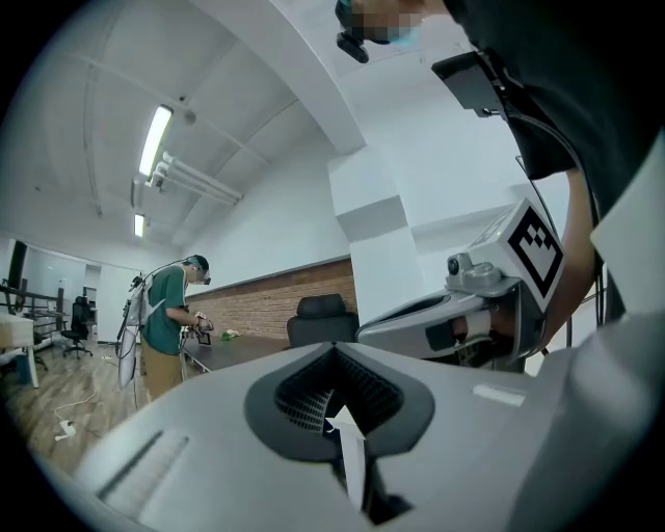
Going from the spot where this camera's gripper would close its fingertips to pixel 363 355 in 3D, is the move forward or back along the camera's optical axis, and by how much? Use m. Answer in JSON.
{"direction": "back", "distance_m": 0.024}

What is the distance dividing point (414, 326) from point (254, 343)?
1.668 meters

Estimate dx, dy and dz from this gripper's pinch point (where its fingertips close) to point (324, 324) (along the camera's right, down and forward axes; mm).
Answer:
(-62, 380, 988)

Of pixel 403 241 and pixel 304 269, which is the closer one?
pixel 403 241

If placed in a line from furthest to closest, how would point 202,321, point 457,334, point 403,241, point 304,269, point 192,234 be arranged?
point 192,234 → point 304,269 → point 202,321 → point 403,241 → point 457,334

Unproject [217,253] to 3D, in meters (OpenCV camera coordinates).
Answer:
(-1.950, -0.204, 2.338)

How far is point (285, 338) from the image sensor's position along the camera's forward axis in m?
1.492

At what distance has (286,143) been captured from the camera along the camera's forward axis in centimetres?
179.5

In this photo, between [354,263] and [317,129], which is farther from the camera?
[317,129]

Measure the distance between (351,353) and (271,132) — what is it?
2.441m

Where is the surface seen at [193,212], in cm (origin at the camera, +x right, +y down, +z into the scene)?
(-302.7, -115.1, 269.7)

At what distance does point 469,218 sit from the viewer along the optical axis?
823mm

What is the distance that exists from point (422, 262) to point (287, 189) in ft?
5.135

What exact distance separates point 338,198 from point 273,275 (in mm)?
1046

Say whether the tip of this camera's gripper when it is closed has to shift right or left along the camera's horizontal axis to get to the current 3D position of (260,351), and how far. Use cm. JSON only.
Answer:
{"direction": "left", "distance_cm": 57.3}

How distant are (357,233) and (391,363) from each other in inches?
39.99

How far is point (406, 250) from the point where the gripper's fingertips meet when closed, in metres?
0.917

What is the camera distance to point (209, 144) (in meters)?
1.607

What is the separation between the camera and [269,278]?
174.7 cm

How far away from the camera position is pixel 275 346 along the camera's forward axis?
125.2 cm

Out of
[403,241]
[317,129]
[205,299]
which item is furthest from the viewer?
[205,299]

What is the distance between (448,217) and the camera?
2.707 feet

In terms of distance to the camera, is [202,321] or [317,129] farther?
[317,129]

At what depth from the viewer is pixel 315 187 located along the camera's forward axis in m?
1.452

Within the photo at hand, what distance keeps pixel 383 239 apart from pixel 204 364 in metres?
1.423

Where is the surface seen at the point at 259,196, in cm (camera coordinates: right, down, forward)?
(-100.2, -93.8, 195.5)

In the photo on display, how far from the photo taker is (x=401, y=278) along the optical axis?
88.9cm
